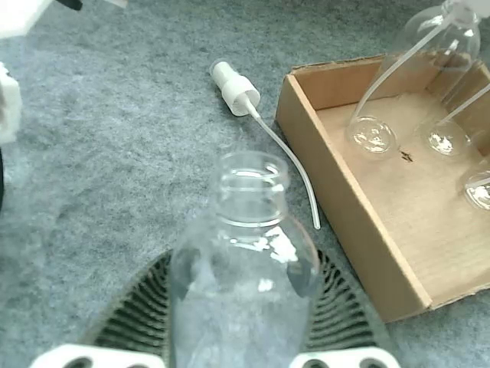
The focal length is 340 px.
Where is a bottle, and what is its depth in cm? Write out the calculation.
Location: (223, 302)
Endpoints: (171, 259), (318, 259)
Apparent span = 318 − 171 = 147 px
Actual span ≈ 4.4 cm
Depth = focal length × actual span / apparent span = 340 × 4.4 / 147 = 10.2 cm
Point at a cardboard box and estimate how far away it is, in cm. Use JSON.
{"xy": [414, 239], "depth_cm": 22.0}
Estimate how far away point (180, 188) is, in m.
0.212
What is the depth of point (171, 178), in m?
0.214
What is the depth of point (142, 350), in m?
0.081
